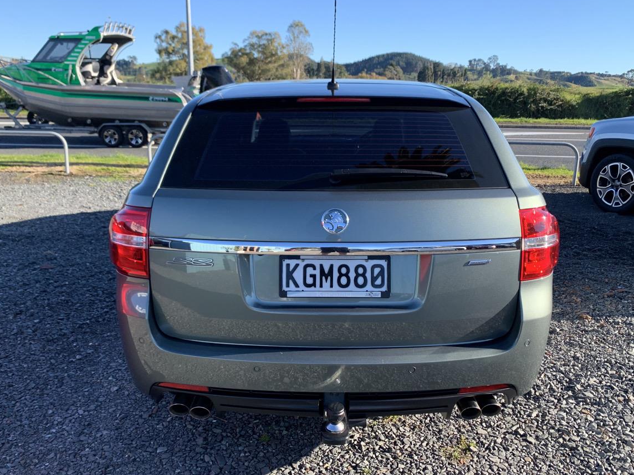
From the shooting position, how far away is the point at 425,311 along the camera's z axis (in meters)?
2.08

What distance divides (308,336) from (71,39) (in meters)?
15.6

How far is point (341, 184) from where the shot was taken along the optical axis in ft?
6.98

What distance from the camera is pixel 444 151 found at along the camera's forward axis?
226 cm

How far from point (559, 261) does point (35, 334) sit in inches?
183

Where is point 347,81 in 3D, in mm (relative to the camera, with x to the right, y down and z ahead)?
(165, -850, 2884)

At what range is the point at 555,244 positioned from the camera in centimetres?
222

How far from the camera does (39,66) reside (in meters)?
14.6

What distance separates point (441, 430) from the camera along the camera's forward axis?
2.78 m

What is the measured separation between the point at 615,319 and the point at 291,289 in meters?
3.09

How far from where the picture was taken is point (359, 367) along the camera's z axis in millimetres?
2077

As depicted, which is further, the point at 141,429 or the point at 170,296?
the point at 141,429

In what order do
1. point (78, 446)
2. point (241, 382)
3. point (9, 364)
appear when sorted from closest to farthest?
point (241, 382) → point (78, 446) → point (9, 364)

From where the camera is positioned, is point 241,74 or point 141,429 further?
point 241,74

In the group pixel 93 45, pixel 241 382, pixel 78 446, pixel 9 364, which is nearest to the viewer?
pixel 241 382

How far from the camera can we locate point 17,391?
3094 mm

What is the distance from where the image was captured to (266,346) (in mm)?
2135

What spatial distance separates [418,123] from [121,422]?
2.13m

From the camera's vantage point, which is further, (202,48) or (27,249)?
(202,48)

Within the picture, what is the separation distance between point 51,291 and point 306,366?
330 centimetres

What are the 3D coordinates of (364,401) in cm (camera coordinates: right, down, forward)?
(19, 67, 217)

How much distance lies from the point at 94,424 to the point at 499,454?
2.05 m

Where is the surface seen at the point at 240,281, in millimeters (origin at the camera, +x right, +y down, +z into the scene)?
(-297, 171, 2079)
